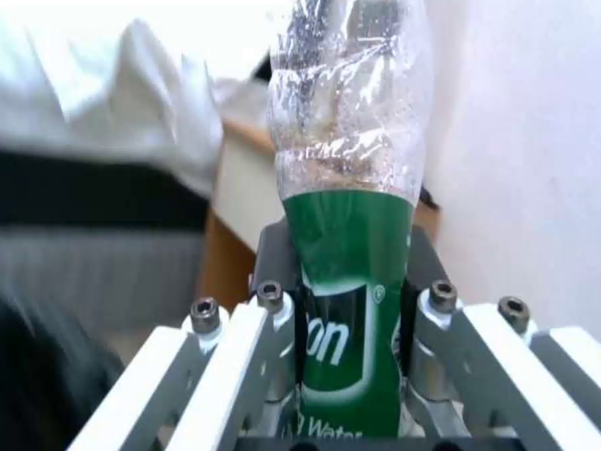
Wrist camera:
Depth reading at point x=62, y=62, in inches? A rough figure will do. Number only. 21
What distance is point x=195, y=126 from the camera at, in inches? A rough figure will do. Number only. 31
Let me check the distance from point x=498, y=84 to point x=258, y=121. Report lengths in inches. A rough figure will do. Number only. 23
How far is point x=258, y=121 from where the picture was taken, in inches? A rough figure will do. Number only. 36
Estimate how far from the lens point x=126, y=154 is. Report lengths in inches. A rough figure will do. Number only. 24
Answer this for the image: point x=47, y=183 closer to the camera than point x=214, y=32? yes
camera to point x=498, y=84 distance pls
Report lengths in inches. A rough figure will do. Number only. 25
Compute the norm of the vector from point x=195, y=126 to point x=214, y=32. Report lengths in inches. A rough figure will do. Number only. 7
